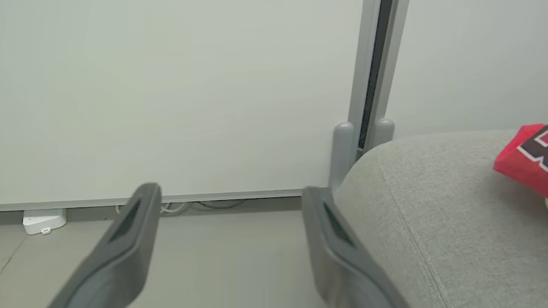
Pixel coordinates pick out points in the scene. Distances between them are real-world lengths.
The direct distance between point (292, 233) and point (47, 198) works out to 563 mm.
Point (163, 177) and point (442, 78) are 591 mm apart.
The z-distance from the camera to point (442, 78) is 718 mm.
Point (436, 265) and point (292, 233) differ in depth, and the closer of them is point (436, 265).
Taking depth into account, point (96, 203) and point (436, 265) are 718 mm apart.
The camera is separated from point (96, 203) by 776 mm.
